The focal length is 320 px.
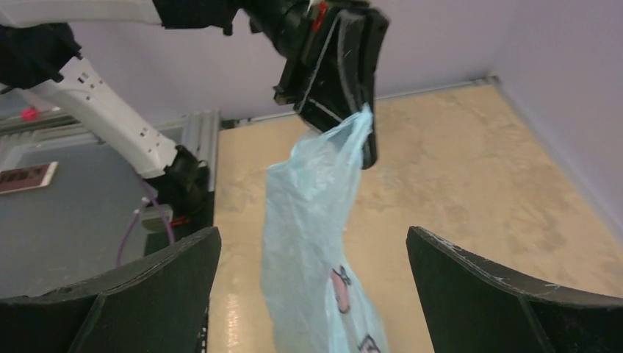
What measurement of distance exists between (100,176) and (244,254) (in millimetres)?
424

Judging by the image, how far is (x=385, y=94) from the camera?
86.5 cm

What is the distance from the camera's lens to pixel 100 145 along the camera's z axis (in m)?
0.799

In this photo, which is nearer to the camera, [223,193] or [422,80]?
[223,193]

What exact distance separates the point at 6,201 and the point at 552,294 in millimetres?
994

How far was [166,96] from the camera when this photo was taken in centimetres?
78.2

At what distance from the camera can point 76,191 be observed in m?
0.713

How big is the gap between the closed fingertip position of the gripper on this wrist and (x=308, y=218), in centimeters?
12.8

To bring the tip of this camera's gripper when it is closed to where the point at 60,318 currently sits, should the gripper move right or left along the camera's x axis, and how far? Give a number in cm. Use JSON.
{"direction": "left", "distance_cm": 4.3}

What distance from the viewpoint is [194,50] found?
0.700 meters

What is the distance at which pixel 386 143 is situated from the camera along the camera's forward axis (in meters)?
0.720

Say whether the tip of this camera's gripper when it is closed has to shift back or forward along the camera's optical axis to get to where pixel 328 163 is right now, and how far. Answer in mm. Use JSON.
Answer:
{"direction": "forward", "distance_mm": 119}

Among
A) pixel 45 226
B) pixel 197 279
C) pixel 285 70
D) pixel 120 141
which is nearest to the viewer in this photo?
pixel 197 279

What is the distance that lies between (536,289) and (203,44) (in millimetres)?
760

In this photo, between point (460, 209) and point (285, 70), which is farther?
point (460, 209)

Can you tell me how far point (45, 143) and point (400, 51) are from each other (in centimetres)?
94.3

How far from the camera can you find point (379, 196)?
0.637 m

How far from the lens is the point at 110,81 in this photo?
2.376ft

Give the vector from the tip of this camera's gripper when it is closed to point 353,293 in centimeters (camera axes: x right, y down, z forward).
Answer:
(3.2, 6.8, 11.9)

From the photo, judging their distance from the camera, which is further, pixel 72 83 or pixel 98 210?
pixel 98 210

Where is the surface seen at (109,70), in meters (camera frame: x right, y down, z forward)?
(-0.466, -0.245, 0.705)

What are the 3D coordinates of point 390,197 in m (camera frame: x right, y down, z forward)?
(0.145, 0.033, 0.633)

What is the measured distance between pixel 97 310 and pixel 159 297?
1.04 inches

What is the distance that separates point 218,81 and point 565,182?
2.555 feet

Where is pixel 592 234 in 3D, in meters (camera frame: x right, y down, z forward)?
(0.478, 0.094, 0.548)

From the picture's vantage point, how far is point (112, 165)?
751mm

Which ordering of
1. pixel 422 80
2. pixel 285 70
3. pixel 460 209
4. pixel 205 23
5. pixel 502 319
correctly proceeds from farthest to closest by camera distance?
pixel 422 80 > pixel 460 209 > pixel 205 23 > pixel 285 70 > pixel 502 319
